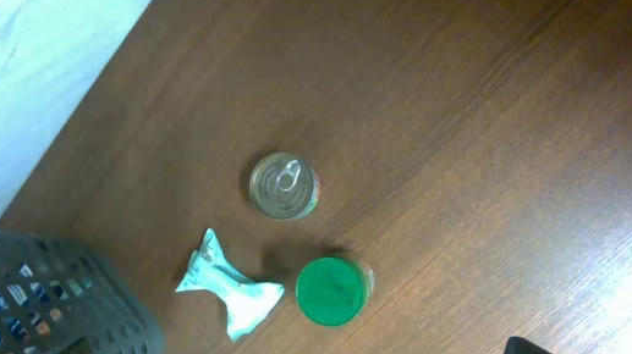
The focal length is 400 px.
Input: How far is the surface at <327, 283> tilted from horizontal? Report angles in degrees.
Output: 1 degree.
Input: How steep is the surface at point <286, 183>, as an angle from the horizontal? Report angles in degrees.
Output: 3 degrees.
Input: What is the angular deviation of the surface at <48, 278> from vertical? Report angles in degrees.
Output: 7 degrees.
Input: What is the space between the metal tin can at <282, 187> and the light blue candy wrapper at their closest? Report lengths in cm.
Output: 6.3 centimetres.
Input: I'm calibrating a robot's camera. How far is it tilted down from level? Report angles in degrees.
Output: 74 degrees.
